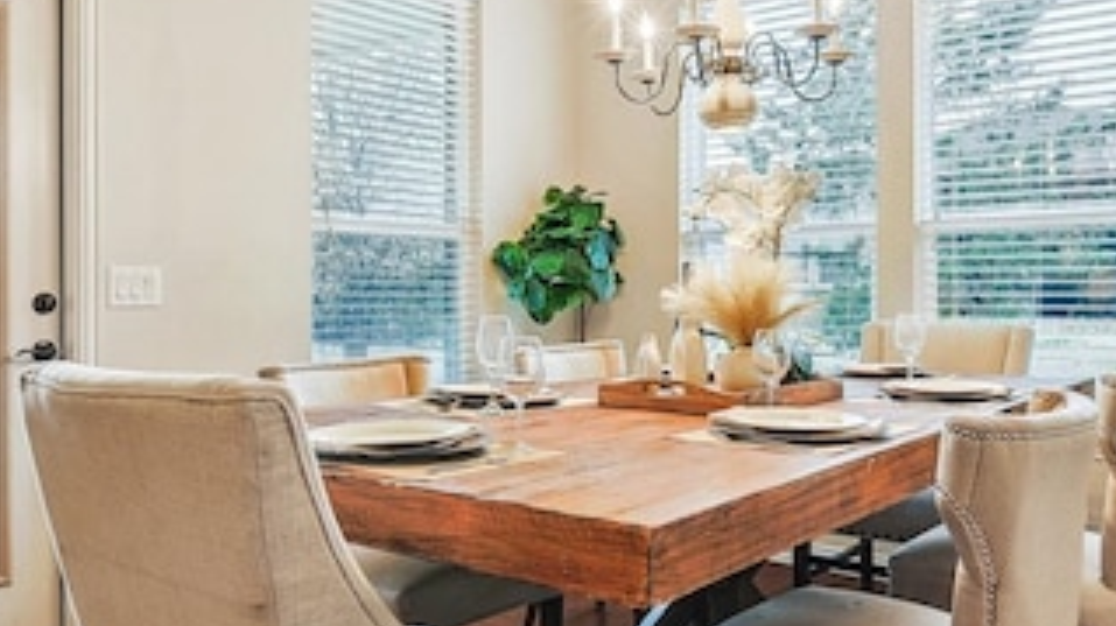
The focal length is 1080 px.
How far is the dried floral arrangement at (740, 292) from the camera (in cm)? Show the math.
Endpoints: (694, 328), (785, 261)
Actual size ≈ 23.4 cm
Size in the image = √((785 - 694)² + (328 - 261)²) = 113 px
Depth = focal length · actual size / size in the image = 1080 · 23.4 / 113 = 223.6 cm
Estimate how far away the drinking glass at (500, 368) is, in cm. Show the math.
Endpoints: (497, 314), (505, 406)
Actual size ≈ 18.9 cm
Size in the image = √((505 - 497)² + (406 - 314)²) = 92 px
Depth = focal length · actual size / size in the image = 1080 · 18.9 / 92 = 221.9 cm
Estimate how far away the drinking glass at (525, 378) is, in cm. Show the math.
Endpoints: (515, 334), (527, 411)
Actual size ≈ 16.2 cm
Size in the image = √((527 - 515)² + (411 - 334)²) = 78 px
Depth = focal length · actual size / size in the image = 1080 · 16.2 / 78 = 224.3 cm
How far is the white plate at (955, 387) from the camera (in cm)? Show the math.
Endpoints: (882, 389), (1013, 389)
Actual size ≈ 30.7 cm
Size in the image = 1013 - 882 = 131 px
Depth = focal length · actual size / size in the image = 1080 · 30.7 / 131 = 253.1 cm
